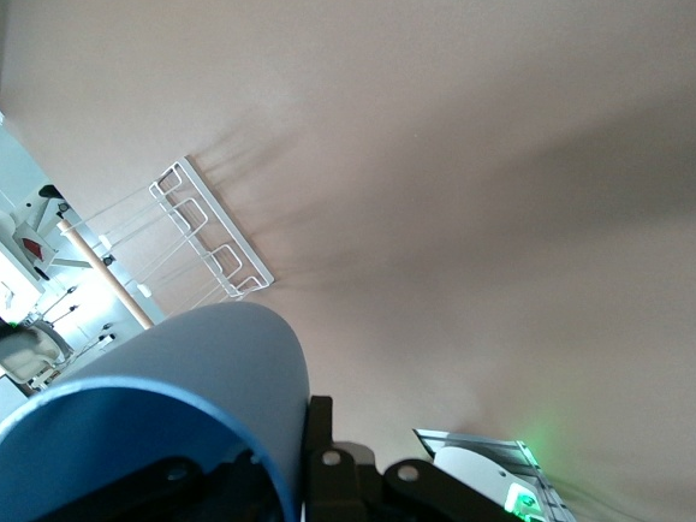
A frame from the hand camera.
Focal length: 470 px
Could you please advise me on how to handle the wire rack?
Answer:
Please hold it by its sturdy outer frame.
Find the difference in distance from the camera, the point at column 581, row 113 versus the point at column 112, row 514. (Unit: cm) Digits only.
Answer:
24.3
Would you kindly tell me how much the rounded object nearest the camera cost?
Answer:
Sorry, the photo can't tell me its price.
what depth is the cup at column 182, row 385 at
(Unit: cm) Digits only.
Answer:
10.0
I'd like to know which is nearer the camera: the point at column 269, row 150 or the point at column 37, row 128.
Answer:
point at column 269, row 150
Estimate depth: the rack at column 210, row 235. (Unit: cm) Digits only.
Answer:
74.6
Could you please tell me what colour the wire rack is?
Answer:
It is white.
